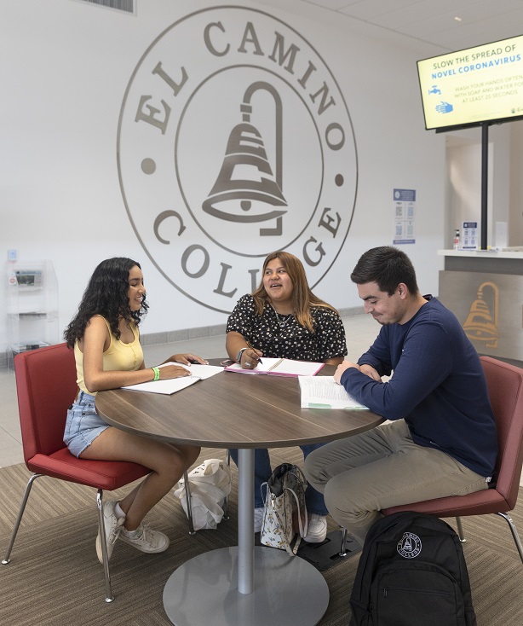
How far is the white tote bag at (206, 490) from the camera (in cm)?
275.2
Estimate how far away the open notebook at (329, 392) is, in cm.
214.5
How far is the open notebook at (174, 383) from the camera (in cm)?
232.6
